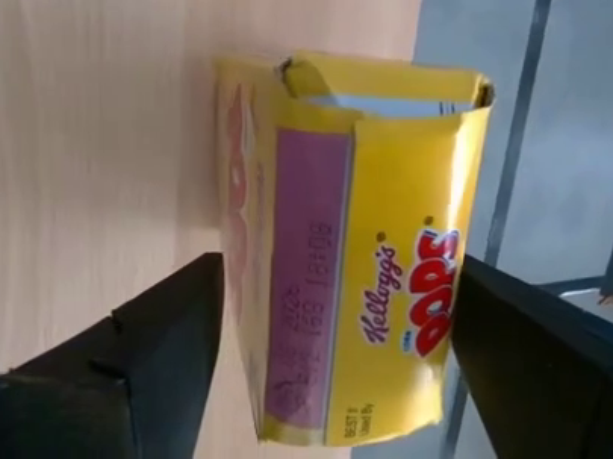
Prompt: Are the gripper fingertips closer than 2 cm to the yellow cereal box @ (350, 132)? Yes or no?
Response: no

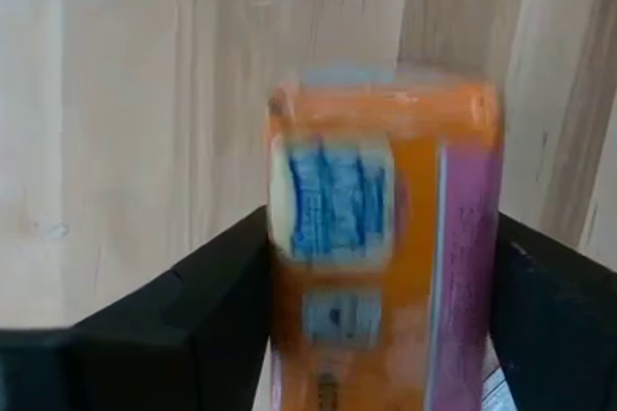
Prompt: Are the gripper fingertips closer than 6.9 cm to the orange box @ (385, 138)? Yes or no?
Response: yes

